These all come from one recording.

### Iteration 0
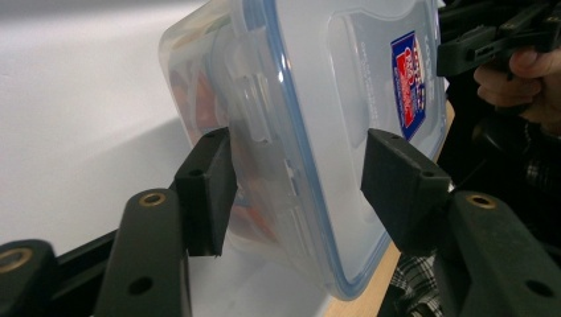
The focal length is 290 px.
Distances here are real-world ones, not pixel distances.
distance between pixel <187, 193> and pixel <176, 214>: 1.0 cm
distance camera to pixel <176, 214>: 6.8 cm
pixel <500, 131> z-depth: 37.8 cm

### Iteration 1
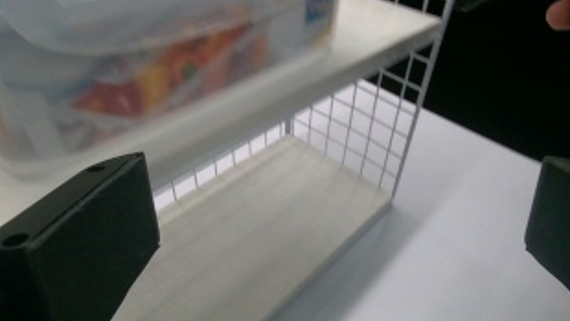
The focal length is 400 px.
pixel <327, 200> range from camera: 40.6 cm
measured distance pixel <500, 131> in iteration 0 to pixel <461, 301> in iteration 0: 41.1 cm
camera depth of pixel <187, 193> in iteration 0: 7.7 cm
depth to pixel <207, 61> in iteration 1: 17.2 cm
